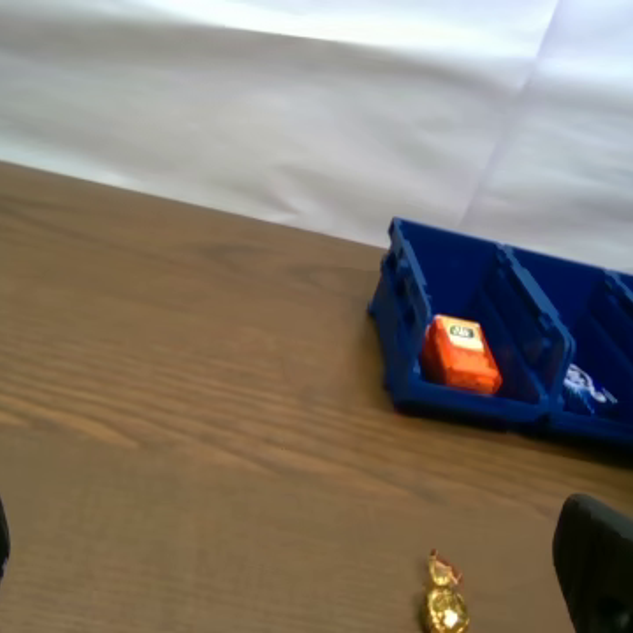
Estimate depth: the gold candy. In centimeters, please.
27.7 cm.
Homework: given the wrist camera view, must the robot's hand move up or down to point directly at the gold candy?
Down.
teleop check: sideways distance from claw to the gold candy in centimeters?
7.6 cm right.
